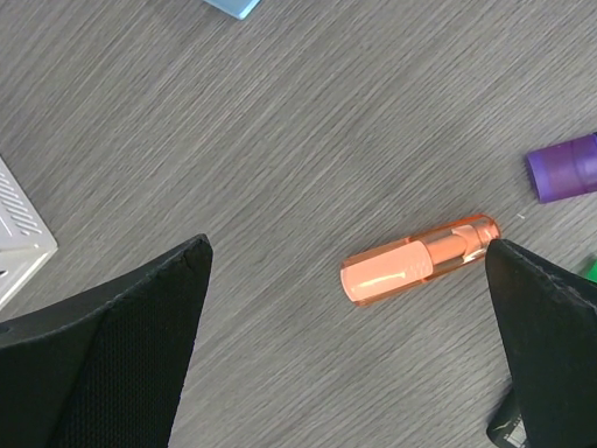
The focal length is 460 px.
Along where the gripper points, the separation between its tips and the orange highlighter at [419, 259] is 0.040 m.
Taken left-right from the claw, the orange highlighter at [419, 259] is located 0.032 m to the right.
